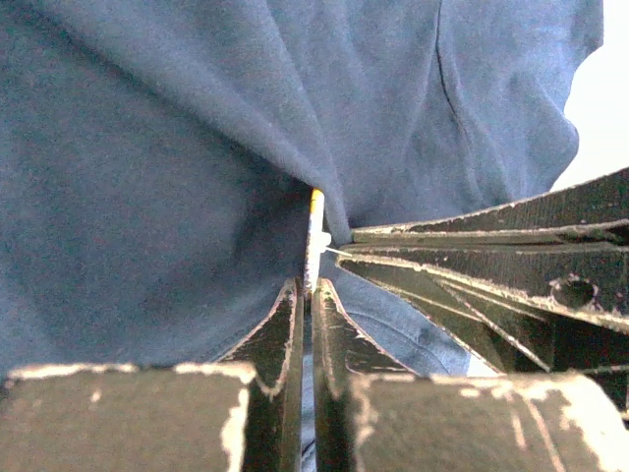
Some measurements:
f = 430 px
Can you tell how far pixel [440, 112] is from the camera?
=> Pixel [440, 112] sits about 18.8cm away.
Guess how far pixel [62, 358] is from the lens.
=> The depth is 11.5cm.
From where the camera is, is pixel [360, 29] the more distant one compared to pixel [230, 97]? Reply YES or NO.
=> YES
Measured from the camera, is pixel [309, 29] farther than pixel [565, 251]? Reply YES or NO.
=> YES
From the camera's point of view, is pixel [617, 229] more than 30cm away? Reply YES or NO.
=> NO
